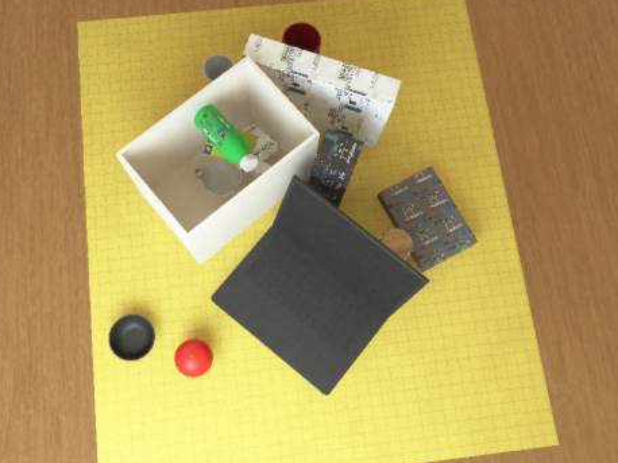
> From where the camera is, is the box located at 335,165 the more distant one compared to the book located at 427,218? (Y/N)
N.
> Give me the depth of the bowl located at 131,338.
1.142 m.
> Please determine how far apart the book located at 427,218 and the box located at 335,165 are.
0.276 m.
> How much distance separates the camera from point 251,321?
1.160 m.
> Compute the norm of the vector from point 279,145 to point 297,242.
0.219 m.
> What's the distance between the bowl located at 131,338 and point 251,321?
0.241 m.
